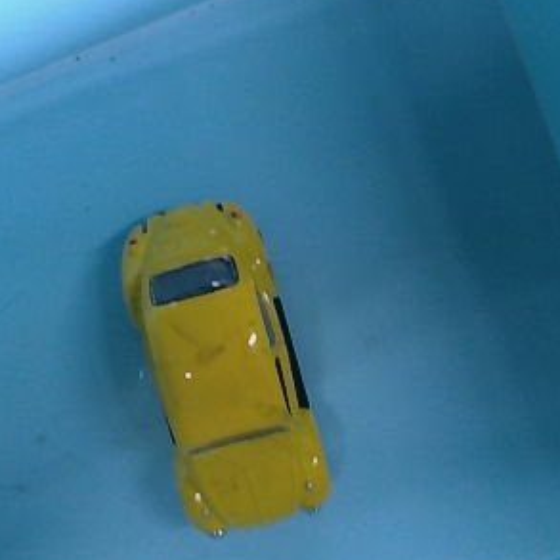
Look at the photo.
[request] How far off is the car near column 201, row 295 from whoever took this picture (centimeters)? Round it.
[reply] 26
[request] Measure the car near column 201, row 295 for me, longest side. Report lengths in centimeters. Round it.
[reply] 10
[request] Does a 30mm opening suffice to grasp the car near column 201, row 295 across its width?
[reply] No
